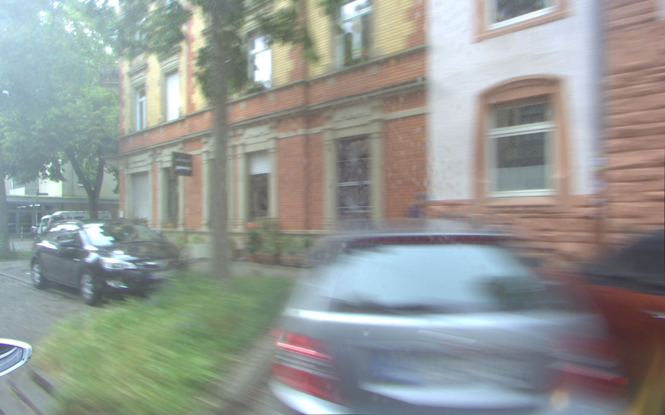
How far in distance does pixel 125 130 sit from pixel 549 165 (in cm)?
1709

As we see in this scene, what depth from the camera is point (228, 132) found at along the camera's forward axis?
496 cm

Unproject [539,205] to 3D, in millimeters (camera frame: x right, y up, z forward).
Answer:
(3946, 142, 6492)

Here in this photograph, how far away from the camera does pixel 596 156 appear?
604cm

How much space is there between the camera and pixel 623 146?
18.5 feet

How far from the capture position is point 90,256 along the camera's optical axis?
617cm

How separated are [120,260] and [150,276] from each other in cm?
56

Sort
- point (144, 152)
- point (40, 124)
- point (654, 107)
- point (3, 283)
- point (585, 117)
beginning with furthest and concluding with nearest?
point (40, 124)
point (144, 152)
point (3, 283)
point (585, 117)
point (654, 107)

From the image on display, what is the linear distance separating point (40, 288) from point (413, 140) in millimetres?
8925

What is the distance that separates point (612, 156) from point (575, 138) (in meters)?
0.69

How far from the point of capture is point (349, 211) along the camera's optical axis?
9146mm

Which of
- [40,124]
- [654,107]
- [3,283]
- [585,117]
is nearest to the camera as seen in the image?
[654,107]

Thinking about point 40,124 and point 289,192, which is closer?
point 289,192

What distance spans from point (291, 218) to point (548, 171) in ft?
21.0

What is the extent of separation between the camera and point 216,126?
4937 mm

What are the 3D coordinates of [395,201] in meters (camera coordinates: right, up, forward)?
(1.51, 0.29, 8.21)

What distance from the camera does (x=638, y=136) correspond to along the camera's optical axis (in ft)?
18.3

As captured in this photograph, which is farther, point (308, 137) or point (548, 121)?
point (308, 137)

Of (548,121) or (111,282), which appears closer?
(111,282)

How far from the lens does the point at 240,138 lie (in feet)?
36.8

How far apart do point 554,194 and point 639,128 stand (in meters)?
1.60

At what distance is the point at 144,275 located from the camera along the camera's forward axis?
235 inches

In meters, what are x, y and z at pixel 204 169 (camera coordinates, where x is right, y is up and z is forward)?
(-4.64, 1.52, 12.25)
